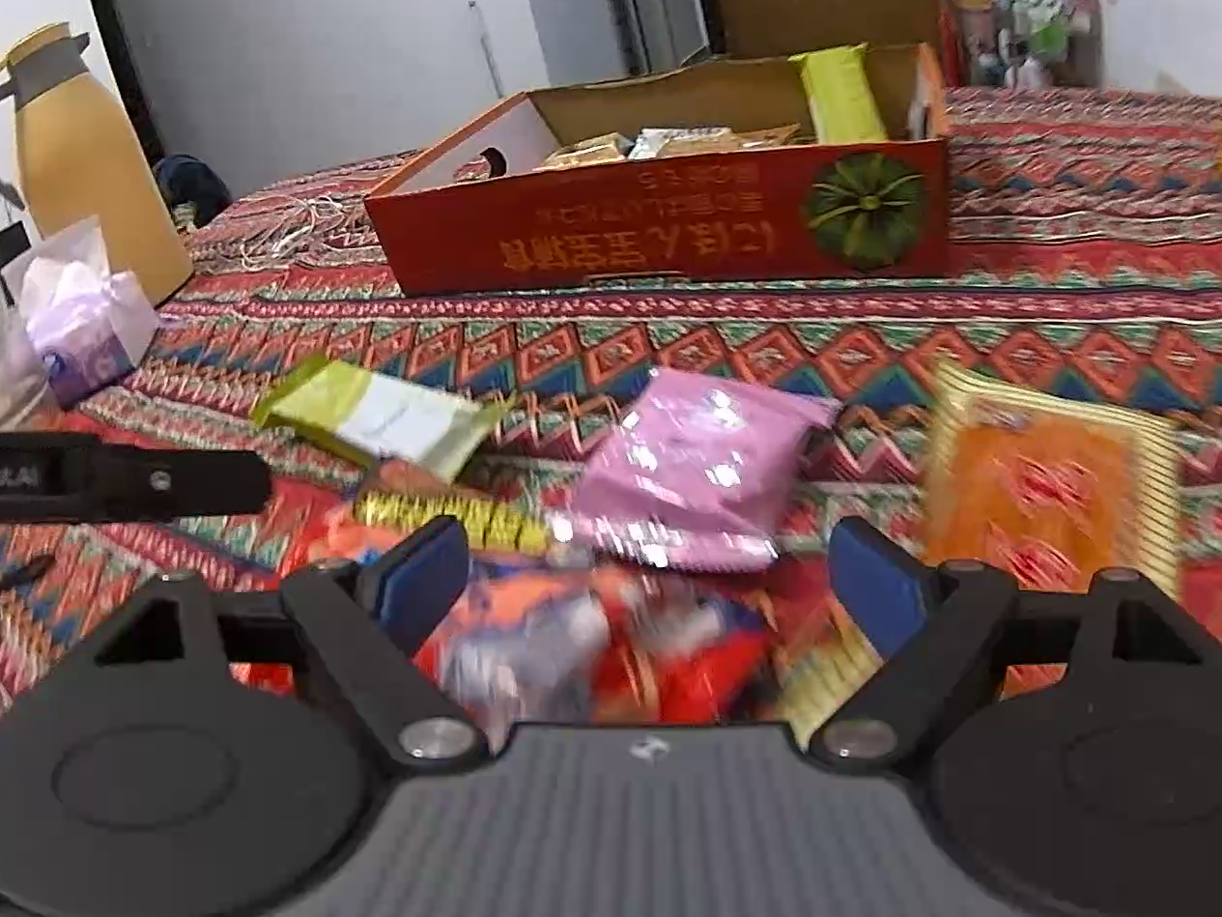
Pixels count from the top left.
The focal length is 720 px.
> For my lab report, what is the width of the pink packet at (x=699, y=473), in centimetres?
7 centimetres.
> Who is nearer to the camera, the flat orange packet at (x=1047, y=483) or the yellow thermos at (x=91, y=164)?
The flat orange packet.
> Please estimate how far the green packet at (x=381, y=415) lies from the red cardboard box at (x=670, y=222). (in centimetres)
17 centimetres.
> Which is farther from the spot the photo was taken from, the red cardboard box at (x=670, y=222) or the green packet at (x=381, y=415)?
The red cardboard box.
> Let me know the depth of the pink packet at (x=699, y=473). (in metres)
0.22 metres.
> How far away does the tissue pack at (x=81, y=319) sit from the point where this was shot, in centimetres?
43 centimetres.
